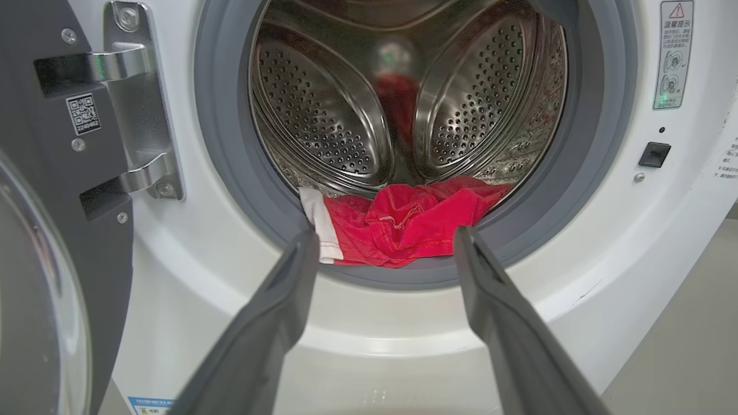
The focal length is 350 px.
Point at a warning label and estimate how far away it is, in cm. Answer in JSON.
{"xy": [677, 9], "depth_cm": 23.7}
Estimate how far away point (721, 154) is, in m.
0.277
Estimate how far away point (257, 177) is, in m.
0.283
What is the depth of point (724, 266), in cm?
94.5
